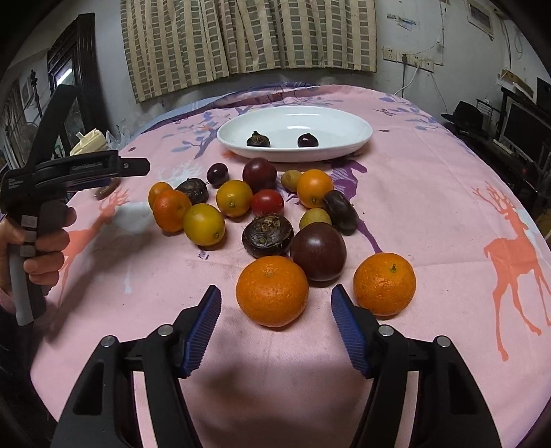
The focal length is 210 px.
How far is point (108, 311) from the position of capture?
142 mm

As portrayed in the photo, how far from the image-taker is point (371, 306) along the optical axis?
4.60 inches

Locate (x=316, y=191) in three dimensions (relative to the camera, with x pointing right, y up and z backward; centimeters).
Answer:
(3.7, 4.0, -19.0)

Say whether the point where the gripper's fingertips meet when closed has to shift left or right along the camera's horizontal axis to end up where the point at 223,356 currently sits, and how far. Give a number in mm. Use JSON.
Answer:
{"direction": "left", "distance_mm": 35}

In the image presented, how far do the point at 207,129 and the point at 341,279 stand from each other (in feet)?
1.47

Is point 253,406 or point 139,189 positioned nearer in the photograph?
point 253,406

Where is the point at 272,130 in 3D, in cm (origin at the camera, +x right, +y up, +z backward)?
(-0.9, 19.9, -36.9)

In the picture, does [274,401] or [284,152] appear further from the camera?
[284,152]

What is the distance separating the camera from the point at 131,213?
242mm

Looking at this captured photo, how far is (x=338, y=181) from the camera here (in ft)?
0.79

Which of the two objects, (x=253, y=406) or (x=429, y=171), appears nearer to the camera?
(x=253, y=406)

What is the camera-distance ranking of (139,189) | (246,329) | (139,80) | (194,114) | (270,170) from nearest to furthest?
(246,329) < (270,170) < (139,189) < (194,114) < (139,80)

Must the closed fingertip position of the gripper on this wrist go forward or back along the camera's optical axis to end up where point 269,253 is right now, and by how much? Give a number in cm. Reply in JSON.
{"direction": "forward", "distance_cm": 3.4}

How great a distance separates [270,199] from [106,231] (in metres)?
0.23

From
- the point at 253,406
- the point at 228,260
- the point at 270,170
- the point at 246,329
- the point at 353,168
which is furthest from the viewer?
the point at 353,168

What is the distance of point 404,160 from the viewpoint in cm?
26.4

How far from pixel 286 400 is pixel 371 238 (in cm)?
14.5

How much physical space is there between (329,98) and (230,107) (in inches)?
12.39

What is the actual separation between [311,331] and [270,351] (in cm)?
2.9

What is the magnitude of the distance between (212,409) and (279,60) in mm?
1196

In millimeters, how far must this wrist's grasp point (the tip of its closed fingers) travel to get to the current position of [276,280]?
16

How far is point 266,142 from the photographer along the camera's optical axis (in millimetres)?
289

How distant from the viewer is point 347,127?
0.34 m

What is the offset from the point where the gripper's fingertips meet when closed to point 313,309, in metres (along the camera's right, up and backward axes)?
(0.023, -0.014, -0.007)

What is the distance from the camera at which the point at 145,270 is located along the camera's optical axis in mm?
174

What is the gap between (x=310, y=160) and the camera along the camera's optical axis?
0.25 meters

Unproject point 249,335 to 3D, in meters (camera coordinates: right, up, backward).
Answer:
(-0.018, -0.066, -0.127)
